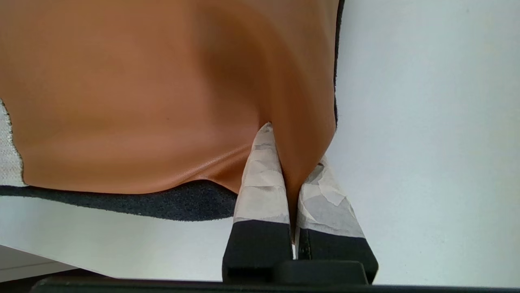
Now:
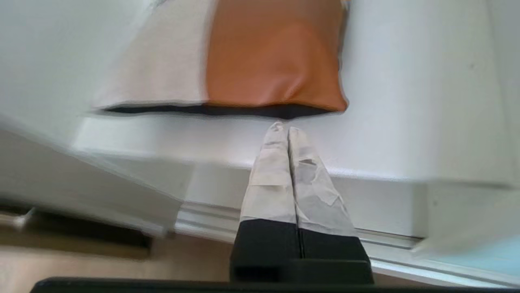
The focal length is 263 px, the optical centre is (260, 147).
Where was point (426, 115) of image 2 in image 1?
out of view
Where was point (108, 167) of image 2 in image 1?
out of view
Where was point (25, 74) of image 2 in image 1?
out of view
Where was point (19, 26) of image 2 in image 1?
out of view
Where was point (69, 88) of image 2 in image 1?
out of view
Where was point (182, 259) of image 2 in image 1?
out of view
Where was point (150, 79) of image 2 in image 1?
out of view
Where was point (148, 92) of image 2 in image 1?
out of view
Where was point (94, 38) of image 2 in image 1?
out of view
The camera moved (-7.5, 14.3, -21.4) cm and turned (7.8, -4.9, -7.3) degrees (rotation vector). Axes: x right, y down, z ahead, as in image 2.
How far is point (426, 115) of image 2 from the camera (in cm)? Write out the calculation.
Same point in image 1: out of view, so can't triangulate
Estimated depth ~ 32.0 cm
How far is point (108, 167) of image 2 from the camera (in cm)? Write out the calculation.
Same point in image 1: out of view, so can't triangulate
Estimated depth ~ 62.5 cm
